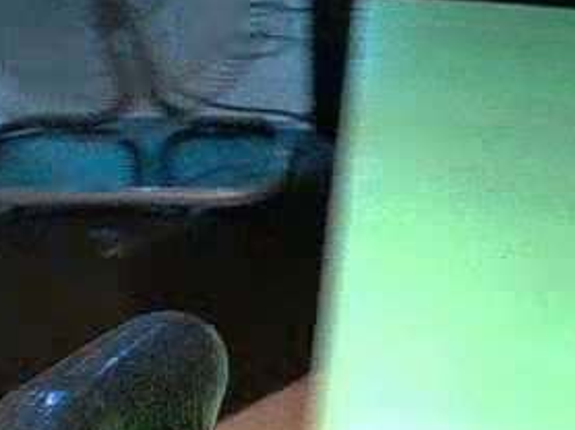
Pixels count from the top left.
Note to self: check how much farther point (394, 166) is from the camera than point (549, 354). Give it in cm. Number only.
14.9

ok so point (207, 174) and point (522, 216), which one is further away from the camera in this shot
point (207, 174)

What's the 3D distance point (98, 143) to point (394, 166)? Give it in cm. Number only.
61.1

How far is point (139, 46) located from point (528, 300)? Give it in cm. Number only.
66.1

